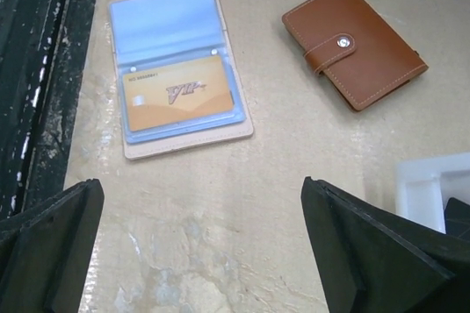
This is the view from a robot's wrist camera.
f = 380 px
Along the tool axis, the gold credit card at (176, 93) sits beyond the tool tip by 0.144 meters.
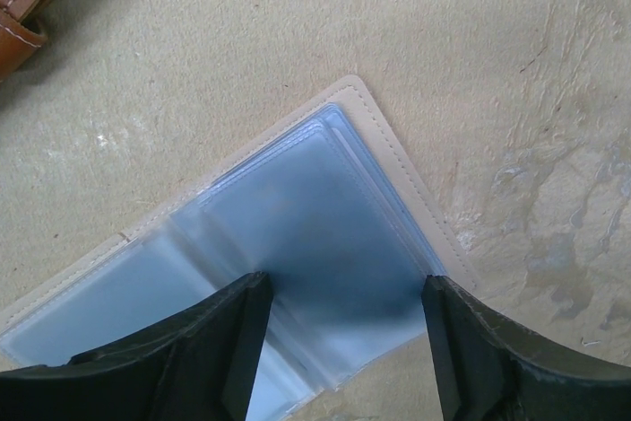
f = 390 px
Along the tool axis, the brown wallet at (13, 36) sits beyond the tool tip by 0.026 meters.
